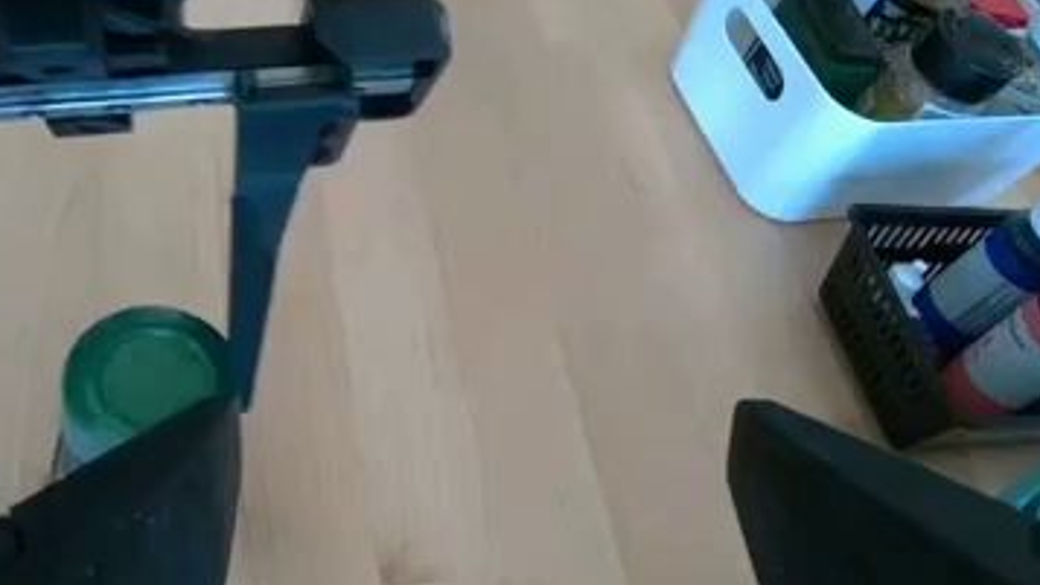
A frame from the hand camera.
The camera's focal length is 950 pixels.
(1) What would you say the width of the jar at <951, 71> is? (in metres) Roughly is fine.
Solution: 0.04
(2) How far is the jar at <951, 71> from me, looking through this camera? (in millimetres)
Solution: 431
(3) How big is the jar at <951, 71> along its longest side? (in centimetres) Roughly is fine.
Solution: 6
